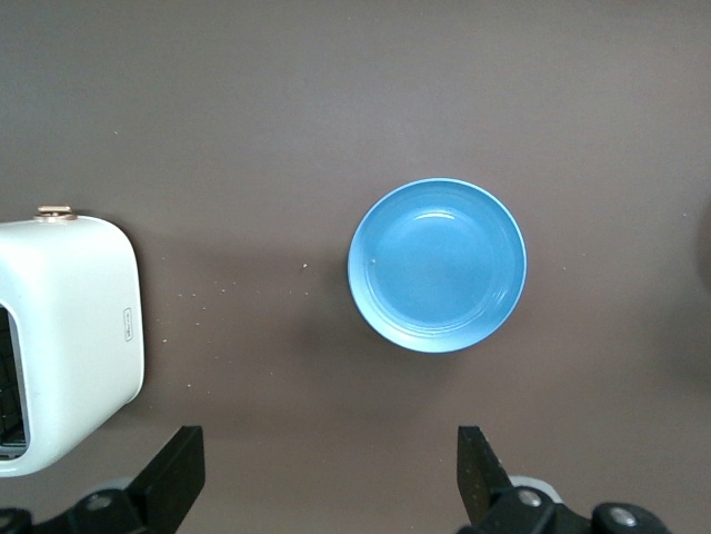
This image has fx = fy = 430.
Q: How wide does the blue plate measure (inches)?
A: 7.8
Q: Estimate the distance between the camera and the blue plate. (in inches)
A: 19.5
